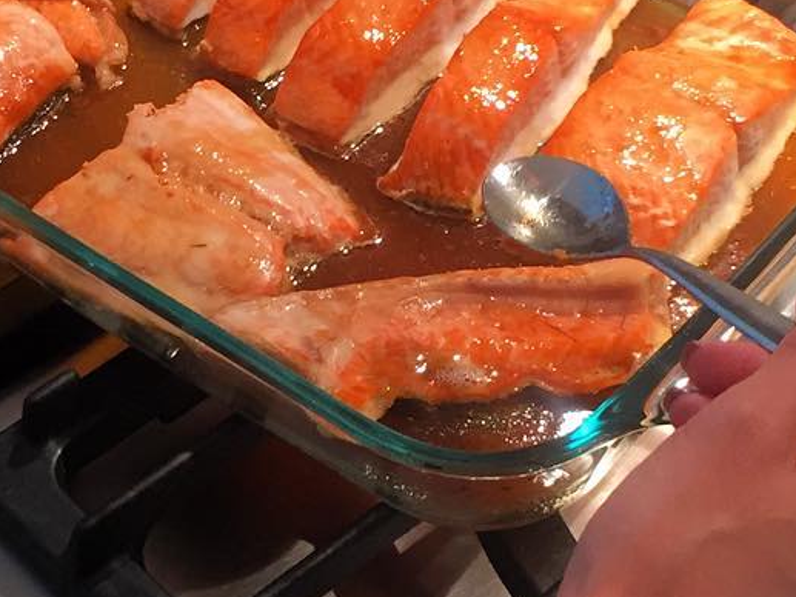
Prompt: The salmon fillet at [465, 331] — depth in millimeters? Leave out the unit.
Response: 746

